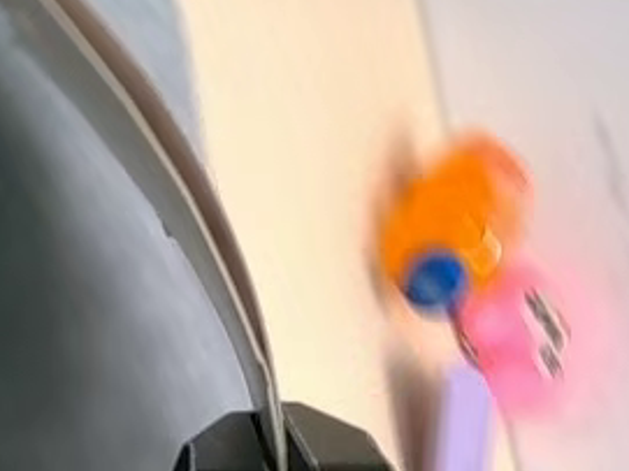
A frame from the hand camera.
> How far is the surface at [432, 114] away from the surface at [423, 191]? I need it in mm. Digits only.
157
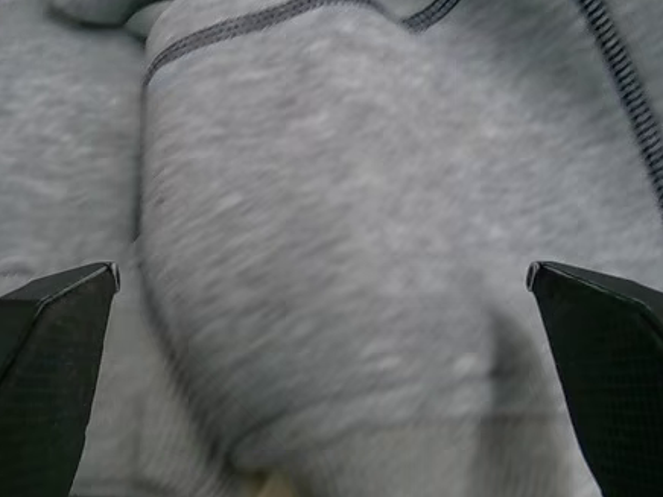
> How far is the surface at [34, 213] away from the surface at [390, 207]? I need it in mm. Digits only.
90
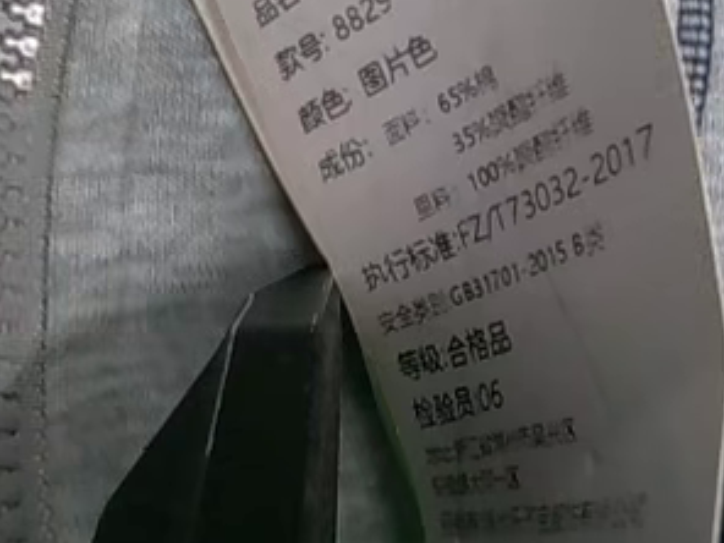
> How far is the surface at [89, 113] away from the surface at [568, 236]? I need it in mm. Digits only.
48
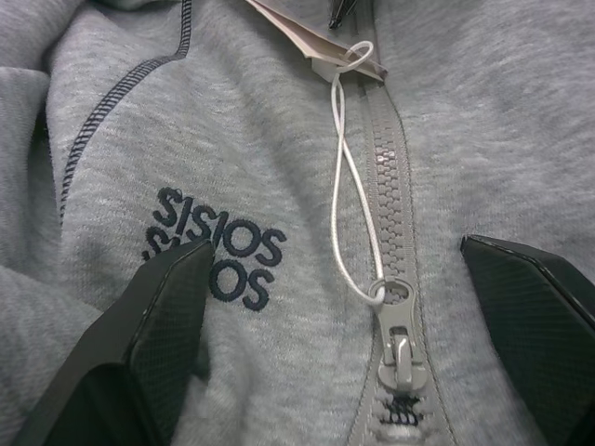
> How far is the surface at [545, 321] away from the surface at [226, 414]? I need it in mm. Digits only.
66
